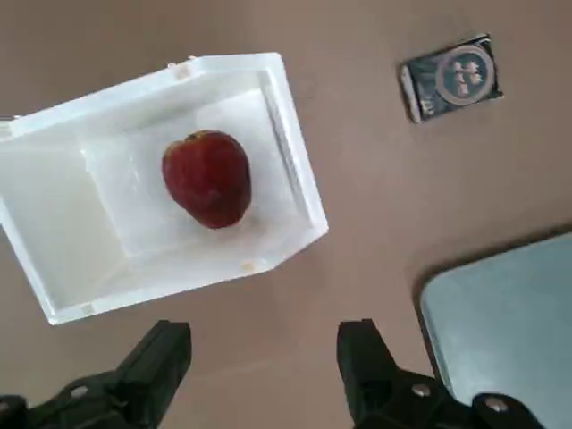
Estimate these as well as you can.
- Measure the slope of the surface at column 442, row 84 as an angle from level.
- 3 deg
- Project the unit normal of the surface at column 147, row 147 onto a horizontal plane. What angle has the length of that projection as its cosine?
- 90 deg
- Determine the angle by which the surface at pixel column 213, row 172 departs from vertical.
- 54 deg
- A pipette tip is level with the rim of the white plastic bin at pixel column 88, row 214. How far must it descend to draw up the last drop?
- 10.9 centimeters
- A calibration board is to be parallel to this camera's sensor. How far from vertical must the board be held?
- 76 deg
